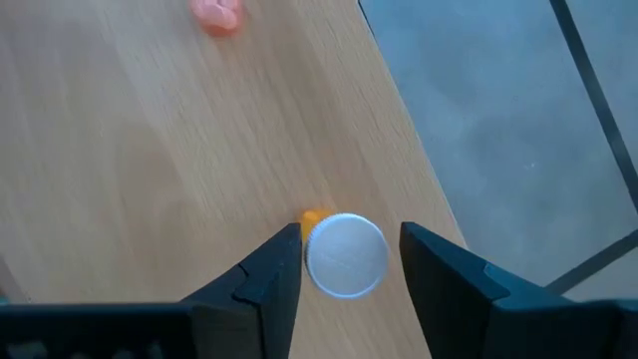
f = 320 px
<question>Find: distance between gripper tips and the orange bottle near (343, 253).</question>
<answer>Around 13 mm, I'd say.</answer>
